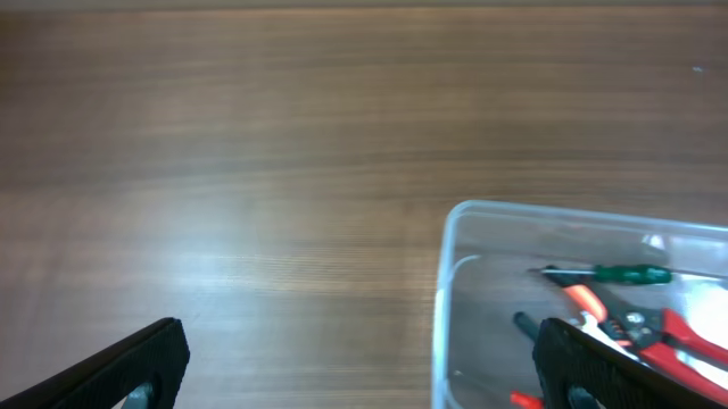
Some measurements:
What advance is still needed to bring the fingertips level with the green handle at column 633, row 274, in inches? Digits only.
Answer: 8.2
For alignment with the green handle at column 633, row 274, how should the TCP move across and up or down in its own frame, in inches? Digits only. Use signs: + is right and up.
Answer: (9.9, -5.3)
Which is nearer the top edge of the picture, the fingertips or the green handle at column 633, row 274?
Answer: the green handle at column 633, row 274
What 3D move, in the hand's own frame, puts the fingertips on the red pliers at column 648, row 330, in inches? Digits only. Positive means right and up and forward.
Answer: (10.0, -6.8, 6.9)
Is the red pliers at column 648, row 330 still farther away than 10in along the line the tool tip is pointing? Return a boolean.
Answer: false
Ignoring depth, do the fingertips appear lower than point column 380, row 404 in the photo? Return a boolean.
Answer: false
